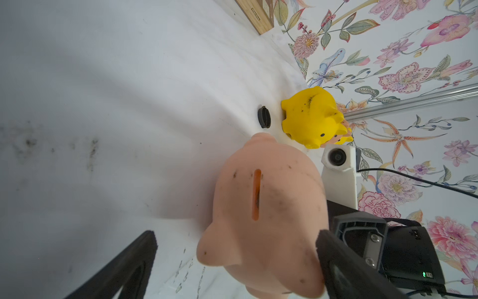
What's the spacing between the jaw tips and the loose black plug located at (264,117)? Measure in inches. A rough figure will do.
About 8 inches
